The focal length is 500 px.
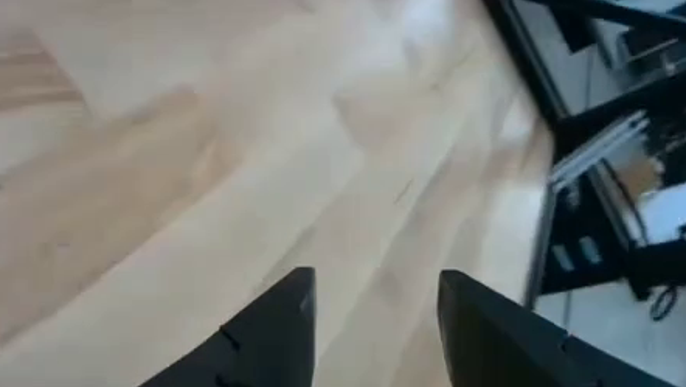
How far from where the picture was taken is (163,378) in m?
0.062

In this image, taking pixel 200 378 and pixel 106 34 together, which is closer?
pixel 200 378

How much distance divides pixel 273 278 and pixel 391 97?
192mm

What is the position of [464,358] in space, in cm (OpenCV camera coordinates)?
(2.2, 2.9, 8.9)

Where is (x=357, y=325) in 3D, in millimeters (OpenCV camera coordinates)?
(8, 68, 258)

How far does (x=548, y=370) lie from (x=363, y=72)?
0.306 metres

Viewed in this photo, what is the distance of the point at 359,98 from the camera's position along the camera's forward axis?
1.093ft

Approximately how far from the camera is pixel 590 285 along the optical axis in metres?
0.744

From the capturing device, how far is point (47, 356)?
0.146 meters

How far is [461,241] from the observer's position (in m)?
0.379

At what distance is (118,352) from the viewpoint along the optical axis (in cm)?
16.2

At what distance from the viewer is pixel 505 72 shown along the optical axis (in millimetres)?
617

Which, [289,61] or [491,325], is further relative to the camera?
[289,61]

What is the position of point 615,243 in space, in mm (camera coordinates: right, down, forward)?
(385, 70, 711)

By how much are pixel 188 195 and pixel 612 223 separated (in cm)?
66.4

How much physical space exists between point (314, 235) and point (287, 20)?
5.20 inches

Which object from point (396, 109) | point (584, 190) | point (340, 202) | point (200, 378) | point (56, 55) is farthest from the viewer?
point (584, 190)

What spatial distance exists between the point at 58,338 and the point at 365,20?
0.304 meters

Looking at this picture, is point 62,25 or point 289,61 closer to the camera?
point 62,25

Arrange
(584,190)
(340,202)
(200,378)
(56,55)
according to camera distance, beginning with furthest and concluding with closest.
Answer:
(584,190)
(340,202)
(56,55)
(200,378)

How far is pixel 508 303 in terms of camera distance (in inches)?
3.44

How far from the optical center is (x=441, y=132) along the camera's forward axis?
41.6cm

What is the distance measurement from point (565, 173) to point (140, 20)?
1.784 ft
